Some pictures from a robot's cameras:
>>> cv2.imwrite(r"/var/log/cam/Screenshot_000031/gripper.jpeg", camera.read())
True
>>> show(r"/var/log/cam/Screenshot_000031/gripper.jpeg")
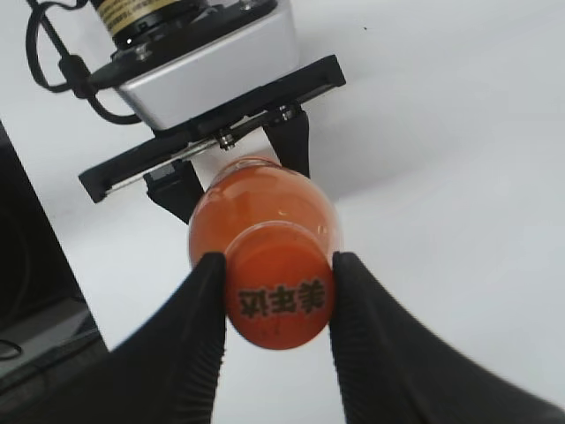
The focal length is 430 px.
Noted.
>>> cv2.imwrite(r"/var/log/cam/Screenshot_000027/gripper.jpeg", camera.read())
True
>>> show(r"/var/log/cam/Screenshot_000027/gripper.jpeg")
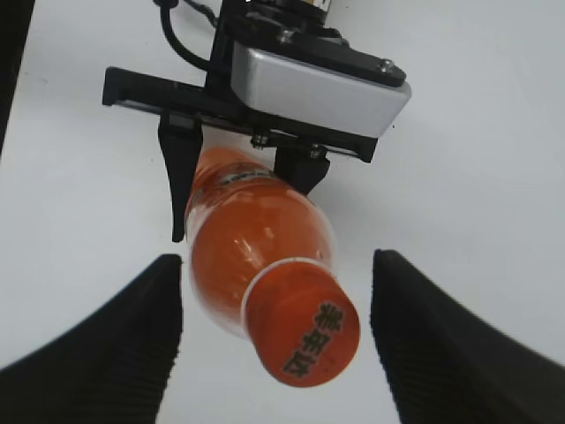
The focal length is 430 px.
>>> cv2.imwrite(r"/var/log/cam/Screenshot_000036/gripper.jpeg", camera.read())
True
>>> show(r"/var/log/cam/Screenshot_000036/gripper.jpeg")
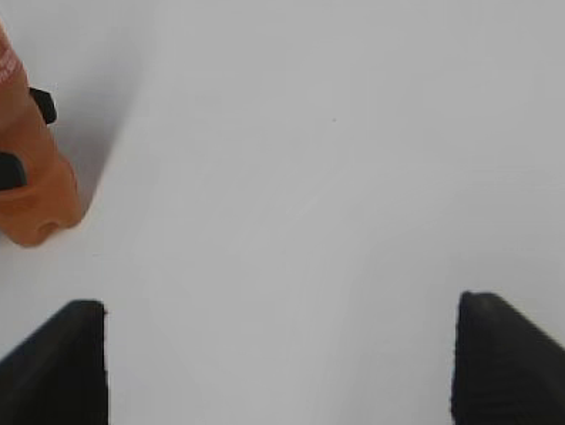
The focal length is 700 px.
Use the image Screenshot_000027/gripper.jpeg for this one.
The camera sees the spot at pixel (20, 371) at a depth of 6.9 cm.
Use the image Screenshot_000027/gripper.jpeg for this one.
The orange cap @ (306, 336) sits 11.4 cm from the camera.
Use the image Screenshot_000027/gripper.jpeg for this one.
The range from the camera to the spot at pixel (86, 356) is 7.3 cm.
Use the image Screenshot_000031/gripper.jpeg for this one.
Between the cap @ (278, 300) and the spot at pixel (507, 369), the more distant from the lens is the spot at pixel (507, 369).
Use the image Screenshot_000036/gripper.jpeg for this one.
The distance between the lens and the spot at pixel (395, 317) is 38.0 cm.
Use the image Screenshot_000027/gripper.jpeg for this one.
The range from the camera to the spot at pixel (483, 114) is 37.4 cm.
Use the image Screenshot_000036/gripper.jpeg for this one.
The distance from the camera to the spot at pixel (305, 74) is 50.0 cm.
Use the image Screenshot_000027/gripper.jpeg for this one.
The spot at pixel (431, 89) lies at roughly 36.0 cm from the camera.
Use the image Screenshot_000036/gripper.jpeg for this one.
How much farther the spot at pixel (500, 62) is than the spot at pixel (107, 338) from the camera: 9.3 cm.
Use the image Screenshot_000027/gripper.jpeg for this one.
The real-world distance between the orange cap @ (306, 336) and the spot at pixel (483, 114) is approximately 32.5 cm.
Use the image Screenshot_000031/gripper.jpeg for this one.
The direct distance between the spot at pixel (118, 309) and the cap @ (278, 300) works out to 27.4 cm.
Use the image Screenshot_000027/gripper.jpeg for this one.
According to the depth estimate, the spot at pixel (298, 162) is 25.3 cm from the camera.
